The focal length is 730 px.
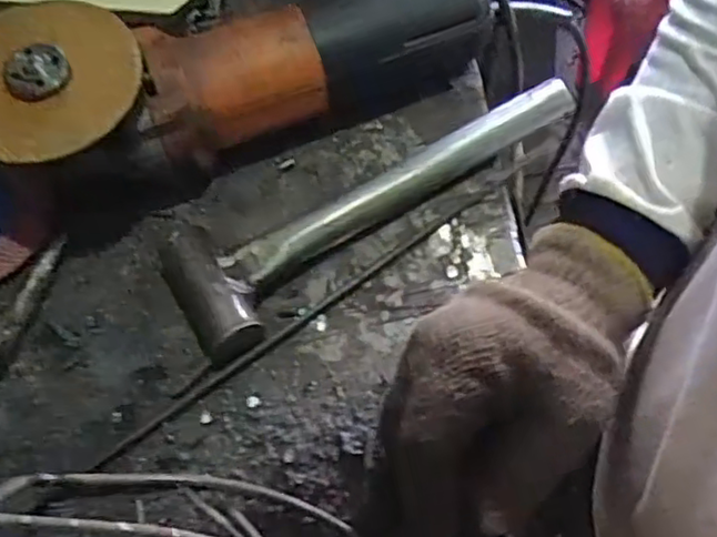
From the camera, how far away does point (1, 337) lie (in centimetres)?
38.9

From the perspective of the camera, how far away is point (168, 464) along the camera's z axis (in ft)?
1.189

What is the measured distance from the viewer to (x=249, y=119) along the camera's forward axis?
15.67 inches

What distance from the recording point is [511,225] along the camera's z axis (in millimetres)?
406

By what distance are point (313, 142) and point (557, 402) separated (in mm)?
225

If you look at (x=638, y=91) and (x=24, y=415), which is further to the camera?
(x=24, y=415)

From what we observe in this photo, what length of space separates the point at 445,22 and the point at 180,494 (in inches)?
11.21

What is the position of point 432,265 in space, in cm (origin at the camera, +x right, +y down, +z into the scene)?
(4.1, -0.1, 40.1)

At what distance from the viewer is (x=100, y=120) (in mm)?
346

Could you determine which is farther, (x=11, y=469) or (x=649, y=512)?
(x=11, y=469)

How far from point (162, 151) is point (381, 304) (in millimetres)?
139

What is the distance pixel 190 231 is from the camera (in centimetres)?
39.2

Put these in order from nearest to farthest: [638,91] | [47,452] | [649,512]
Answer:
[649,512], [638,91], [47,452]

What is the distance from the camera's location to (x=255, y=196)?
42.8cm

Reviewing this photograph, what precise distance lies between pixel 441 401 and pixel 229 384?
13.8cm

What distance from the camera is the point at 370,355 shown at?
1.251 ft

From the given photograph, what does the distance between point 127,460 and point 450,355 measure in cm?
17.7

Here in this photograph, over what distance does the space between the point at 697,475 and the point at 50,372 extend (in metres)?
0.315

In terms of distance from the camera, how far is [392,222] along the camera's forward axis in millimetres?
410

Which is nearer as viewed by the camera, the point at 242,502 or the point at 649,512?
the point at 649,512

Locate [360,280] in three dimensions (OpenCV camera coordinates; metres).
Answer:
(0.001, 0.006, 0.399)

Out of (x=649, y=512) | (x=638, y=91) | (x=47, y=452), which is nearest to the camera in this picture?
(x=649, y=512)

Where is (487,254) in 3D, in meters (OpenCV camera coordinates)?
(0.072, -0.008, 0.400)
